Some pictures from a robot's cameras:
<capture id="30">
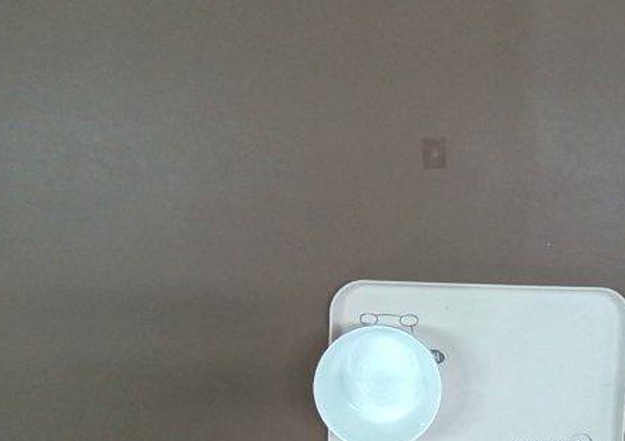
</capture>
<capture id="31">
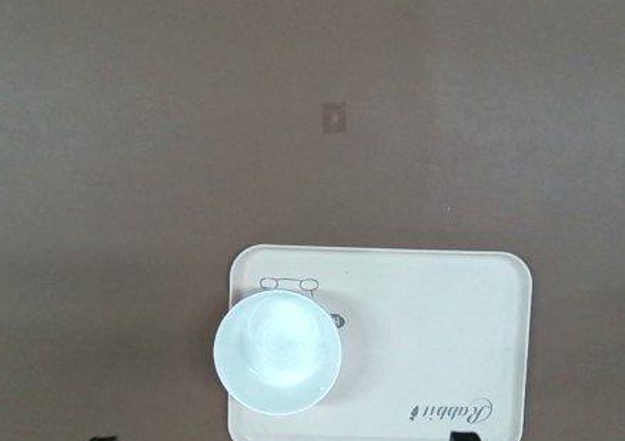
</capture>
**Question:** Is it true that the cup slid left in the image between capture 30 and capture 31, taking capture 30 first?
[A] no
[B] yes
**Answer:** B

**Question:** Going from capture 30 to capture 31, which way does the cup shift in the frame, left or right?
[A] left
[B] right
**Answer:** A

